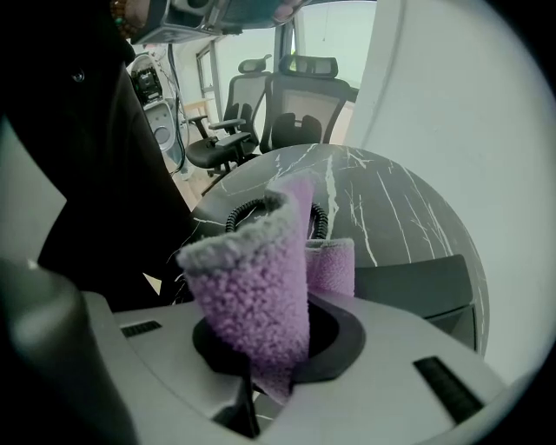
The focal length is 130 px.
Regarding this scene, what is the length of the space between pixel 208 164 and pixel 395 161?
112.4 cm

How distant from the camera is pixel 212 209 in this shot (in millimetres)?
204

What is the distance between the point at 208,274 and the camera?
4.8 centimetres

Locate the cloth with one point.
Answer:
(257, 277)

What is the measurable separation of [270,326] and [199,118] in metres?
1.436

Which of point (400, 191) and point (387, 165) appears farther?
point (387, 165)

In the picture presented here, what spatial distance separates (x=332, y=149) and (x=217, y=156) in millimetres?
773

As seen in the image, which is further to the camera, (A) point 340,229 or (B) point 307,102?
(B) point 307,102

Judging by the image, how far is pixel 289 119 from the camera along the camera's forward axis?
2.317 ft

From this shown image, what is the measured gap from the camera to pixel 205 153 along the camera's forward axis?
81.5 centimetres

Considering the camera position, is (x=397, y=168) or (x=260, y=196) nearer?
(x=260, y=196)

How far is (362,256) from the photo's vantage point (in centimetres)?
16.8

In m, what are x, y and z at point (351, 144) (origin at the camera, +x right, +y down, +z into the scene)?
(0.398, -0.444, 0.636)

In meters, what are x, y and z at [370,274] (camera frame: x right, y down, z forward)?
(0.122, 0.072, 0.153)

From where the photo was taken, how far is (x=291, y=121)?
2.330 feet

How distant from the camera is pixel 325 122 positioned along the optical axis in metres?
0.661

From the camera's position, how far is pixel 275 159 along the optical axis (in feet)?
0.996

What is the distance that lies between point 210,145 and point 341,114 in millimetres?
959
